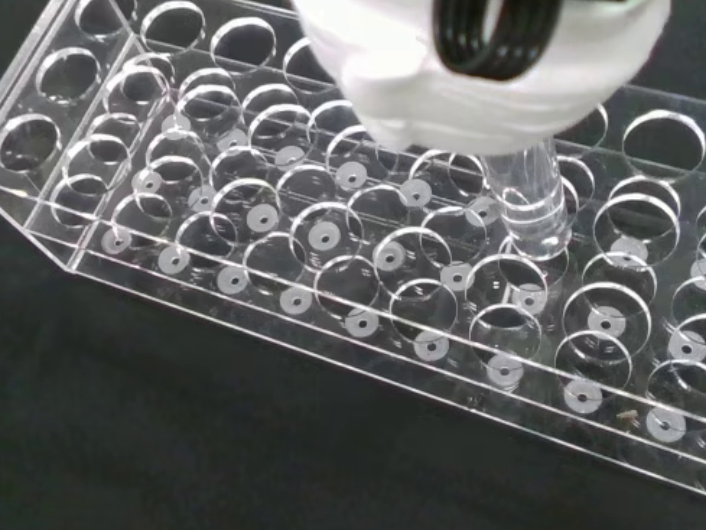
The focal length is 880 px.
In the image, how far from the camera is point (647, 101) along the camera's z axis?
224 mm

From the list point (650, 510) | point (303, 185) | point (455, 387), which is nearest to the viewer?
point (650, 510)

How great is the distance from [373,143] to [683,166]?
10.0 centimetres

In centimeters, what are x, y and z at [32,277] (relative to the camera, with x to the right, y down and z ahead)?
(-11.4, 0.5, 31.2)

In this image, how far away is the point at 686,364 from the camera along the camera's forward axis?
25.9 cm

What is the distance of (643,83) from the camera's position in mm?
304

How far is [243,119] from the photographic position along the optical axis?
311 mm

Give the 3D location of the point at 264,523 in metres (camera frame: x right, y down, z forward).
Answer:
(-0.026, 0.078, 0.266)

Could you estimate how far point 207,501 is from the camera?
0.271 metres

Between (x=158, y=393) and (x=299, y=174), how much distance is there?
88mm

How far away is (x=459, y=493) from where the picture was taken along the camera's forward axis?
0.260 metres

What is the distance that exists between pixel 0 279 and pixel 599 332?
0.206 metres

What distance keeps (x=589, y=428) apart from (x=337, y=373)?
77 mm

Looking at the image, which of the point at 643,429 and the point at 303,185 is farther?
the point at 303,185

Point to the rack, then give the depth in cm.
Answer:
(296, 332), 28.7 cm

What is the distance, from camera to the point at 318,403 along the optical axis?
27.7 centimetres

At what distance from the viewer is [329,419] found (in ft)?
0.902

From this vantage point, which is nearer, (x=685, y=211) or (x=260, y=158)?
(x=685, y=211)

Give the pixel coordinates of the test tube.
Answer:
(527, 207)
